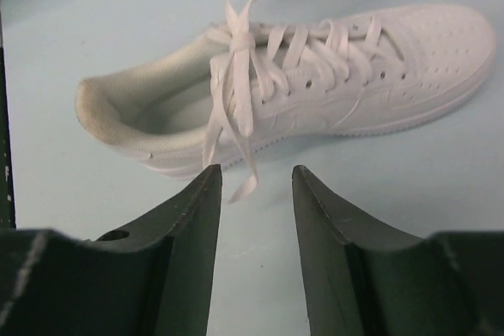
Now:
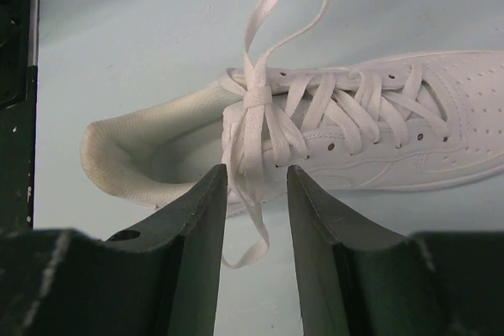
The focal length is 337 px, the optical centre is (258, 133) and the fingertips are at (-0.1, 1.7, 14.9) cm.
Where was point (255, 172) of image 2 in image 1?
[244, 108]
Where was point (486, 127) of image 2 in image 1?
[436, 66]
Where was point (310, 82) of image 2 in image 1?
[286, 30]
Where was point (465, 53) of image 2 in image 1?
[415, 8]
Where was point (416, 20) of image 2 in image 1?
out of view
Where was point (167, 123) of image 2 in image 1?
[154, 81]
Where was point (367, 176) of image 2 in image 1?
[340, 114]
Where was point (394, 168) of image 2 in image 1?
[363, 104]
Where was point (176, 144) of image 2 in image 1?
[160, 107]
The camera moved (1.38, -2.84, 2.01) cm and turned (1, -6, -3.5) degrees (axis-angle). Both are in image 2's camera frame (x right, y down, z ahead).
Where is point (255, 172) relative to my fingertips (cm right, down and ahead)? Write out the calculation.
Same point in image 1: (244, 108)
Lens distortion: small
Without the rotation = (244, 108) rotated by (-1, 6, 3.5) degrees = (281, 114)
Disparity in y = 114 - 172 = -58 px
Pixels from centre = 114 - 133 = -19 px
Depth = (focal length · move down - pixels from centre · move ahead) / disparity = (337 · (-2.84) - (-19) · 2.01) / (-58) = (-957.08 - (-38.19)) / (-58) = -918.89 / (-58) = 15.8 cm
Right of the camera = (x - centre x) · depth / focal length = (255 - 258) · 15.8 / 337 = -0.1 cm
Down from the camera = (y - centre y) · depth / focal length = (172 - 133) · 15.8 / 337 = 1.8 cm
From the fingertips = (right, down, depth) - fingertips = (-0.1, 1.8, 15.8) - (-0.1, 1.7, 14.9) = (0.0, 0.1, 0.9) cm
Between the fingers? yes
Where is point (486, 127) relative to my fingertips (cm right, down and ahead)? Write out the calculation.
Same point in image 1: (436, 66)
Lens distortion: small
Without the rotation = (436, 66) rotated by (-1, 6, 3.5) degrees = (487, 81)
Disparity in y = 81 - 127 = -46 px
Pixels from centre = 81 - 133 = -52 px
Depth = (focal length · move down - pixels from centre · move ahead) / disparity = (337 · (-2.84) - (-52) · 2.01) / (-46) = (-957.08 - (-104.52)) / (-46) = -852.56 / (-46) = 18.5 cm
Right of the camera ≈ 12.7 cm
Down from the camera ≈ -0.3 cm
From the fingertips = (right, down, depth) - fingertips = (12.7, -0.3, 18.5) - (-0.1, 1.7, 14.9) = (12.8, -2.0, 3.6) cm
Between the fingers? no
